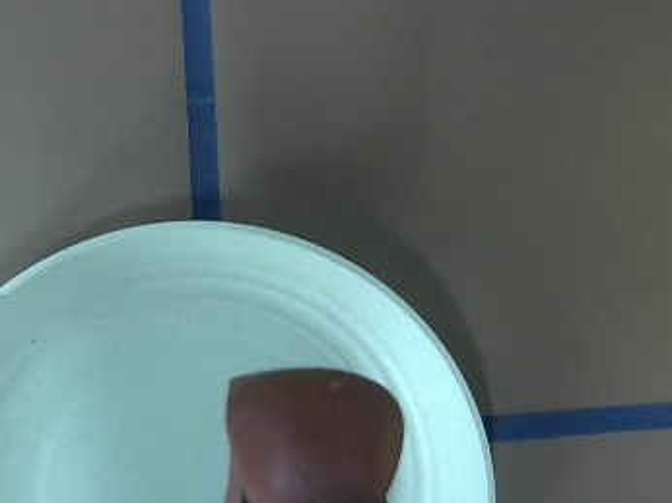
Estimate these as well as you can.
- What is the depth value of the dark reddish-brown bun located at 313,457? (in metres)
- 0.140 m.
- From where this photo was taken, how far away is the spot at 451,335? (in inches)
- 12.9 in.
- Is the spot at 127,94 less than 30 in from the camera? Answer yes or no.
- Yes.
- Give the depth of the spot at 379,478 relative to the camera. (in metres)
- 0.146 m.
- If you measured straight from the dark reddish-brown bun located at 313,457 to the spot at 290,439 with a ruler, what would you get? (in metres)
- 0.004 m.
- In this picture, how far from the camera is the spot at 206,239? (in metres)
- 0.288 m.
